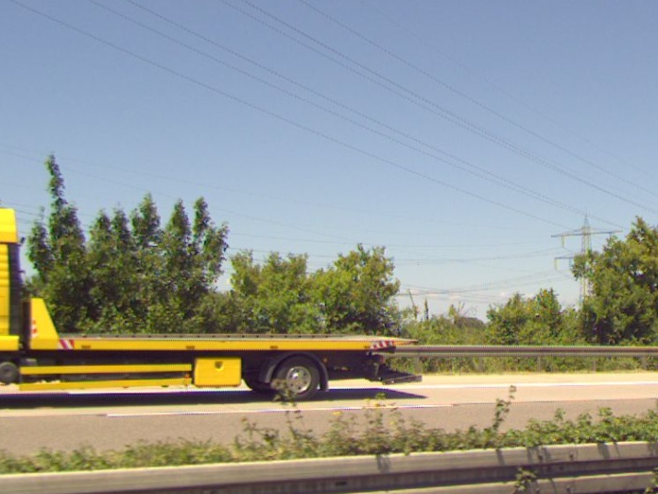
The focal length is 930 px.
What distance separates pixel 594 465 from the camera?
218 inches

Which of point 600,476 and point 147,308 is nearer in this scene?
point 600,476

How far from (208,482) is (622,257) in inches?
1206

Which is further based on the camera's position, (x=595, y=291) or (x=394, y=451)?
(x=595, y=291)

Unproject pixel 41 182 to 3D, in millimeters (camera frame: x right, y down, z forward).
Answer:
(-7921, -1689, 27900)

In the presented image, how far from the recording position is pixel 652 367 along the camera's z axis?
2546 cm

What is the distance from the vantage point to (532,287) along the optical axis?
115 feet

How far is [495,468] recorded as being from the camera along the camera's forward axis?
5301 mm

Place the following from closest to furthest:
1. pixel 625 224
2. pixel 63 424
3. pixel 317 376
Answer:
pixel 63 424 → pixel 317 376 → pixel 625 224

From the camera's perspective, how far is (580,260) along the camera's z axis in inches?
1335

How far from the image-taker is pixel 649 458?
18.7ft

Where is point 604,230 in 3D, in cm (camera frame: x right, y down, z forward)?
(1027, -65, 3375)

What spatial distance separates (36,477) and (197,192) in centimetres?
2420

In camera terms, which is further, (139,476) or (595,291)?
(595,291)

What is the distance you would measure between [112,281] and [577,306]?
20922 mm

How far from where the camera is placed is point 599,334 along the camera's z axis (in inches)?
1245

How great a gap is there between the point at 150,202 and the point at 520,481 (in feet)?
78.5

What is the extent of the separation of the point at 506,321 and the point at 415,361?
1191 cm

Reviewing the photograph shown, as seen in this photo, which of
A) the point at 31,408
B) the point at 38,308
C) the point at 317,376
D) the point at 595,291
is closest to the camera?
the point at 31,408

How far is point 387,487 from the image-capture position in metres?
4.99

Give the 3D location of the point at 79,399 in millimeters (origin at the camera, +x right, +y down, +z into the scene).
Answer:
(-3944, 2388, 15690)

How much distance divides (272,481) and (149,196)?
2400cm

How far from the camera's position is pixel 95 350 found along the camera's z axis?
51.8ft
